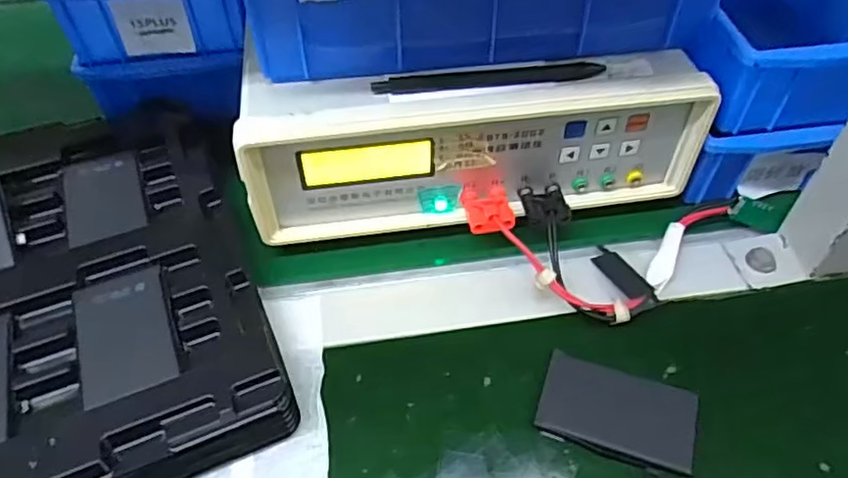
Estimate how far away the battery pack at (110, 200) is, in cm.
41.3
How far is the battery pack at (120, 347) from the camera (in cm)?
33.7
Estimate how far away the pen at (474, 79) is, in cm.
37.8
